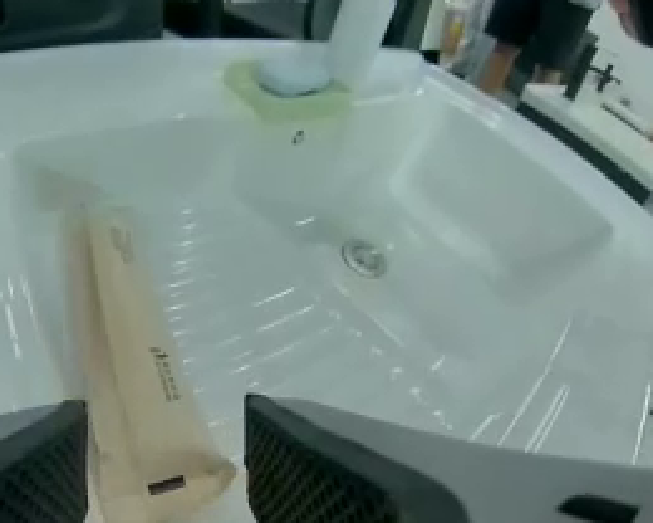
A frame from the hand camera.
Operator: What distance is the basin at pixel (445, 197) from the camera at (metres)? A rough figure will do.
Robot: 0.59 metres
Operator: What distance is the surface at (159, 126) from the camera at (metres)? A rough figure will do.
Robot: 0.28 metres
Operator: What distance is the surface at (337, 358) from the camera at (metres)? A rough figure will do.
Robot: 0.38 metres
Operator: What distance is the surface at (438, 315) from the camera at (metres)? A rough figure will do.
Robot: 0.49 metres
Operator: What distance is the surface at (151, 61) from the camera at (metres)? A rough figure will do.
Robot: 0.29 metres
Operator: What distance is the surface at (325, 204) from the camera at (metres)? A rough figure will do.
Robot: 0.50 metres
